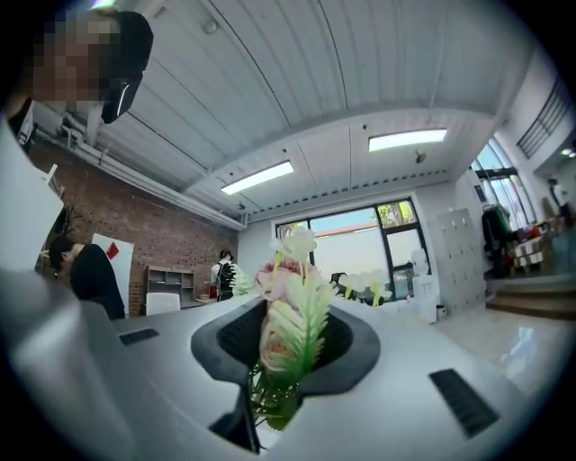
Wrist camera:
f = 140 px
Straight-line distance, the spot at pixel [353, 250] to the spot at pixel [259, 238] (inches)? Around 94 inches.
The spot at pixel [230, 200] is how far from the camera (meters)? Depth: 2.96 meters.
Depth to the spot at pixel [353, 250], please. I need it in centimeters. Maybe 287 centimeters.
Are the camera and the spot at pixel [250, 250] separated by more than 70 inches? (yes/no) Yes
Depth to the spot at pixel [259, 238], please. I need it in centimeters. 366 centimeters.
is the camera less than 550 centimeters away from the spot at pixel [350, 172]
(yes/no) Yes
